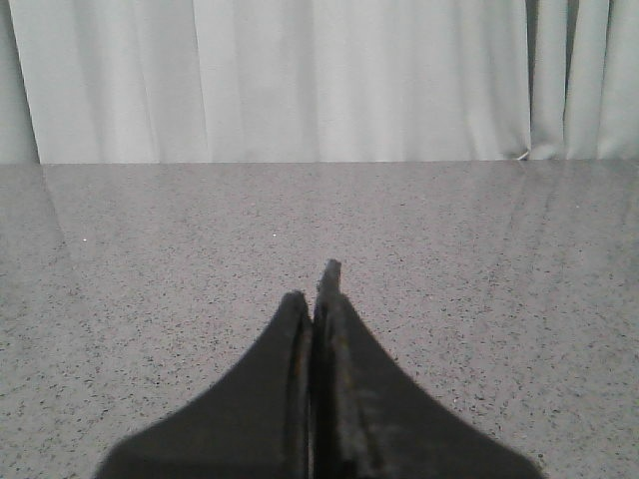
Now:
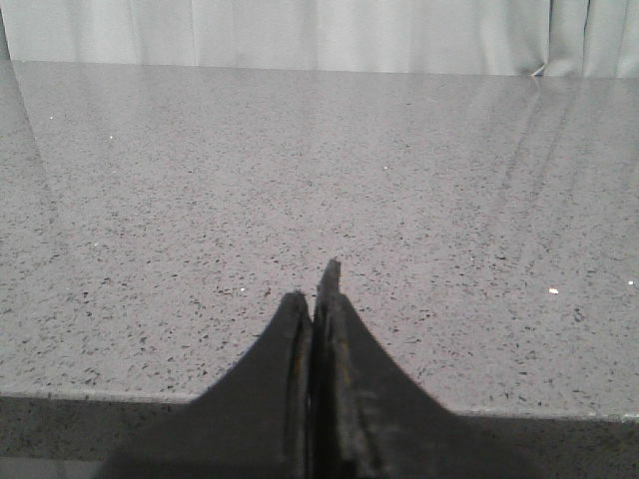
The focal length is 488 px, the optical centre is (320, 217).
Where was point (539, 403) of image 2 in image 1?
out of view
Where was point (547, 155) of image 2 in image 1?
[527, 266]
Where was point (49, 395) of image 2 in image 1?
out of view
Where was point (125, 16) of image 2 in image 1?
[144, 122]
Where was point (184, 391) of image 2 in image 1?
out of view
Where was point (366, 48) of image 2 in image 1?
[364, 141]
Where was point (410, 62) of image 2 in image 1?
[405, 152]
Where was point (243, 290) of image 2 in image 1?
hidden
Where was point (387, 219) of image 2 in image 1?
hidden
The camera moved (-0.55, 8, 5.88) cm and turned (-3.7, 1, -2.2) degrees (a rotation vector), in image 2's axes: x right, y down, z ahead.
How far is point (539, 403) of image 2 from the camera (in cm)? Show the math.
Match in image 1: out of view, so can't triangulate
Depth by eye ≈ 19.0 cm
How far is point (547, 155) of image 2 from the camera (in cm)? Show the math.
Match in image 1: (527, 266)
Lens distortion: small
With the camera's turn undone = (527, 266) rotated by (3.7, -1, 2.2) degrees = (515, 242)
Shift in y = 242 - 155 = 87 px
Pixels from centre = 242 - 217 = 25 px
Depth = (focal length * move down - pixels from centre * move ahead) / shift = (488 * 8 - 25 * 5.88) / 87 = (3904 - 147) / 87 = 3757 / 87 = 43.2 cm
